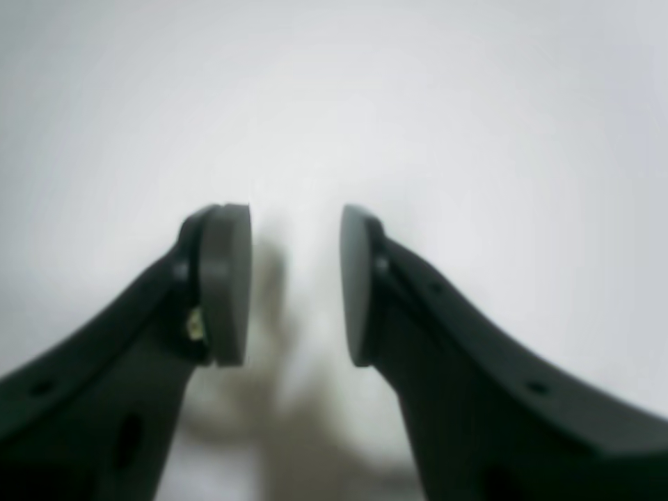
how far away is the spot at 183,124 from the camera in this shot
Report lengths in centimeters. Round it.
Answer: 20cm
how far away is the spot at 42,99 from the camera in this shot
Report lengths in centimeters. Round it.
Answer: 20cm
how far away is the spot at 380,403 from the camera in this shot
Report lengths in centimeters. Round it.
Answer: 15cm
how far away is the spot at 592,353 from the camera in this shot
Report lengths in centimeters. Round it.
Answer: 16cm
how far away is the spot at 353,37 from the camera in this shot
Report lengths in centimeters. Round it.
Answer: 23cm
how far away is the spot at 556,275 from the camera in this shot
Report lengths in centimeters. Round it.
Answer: 18cm
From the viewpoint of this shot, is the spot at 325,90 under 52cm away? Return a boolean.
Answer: True
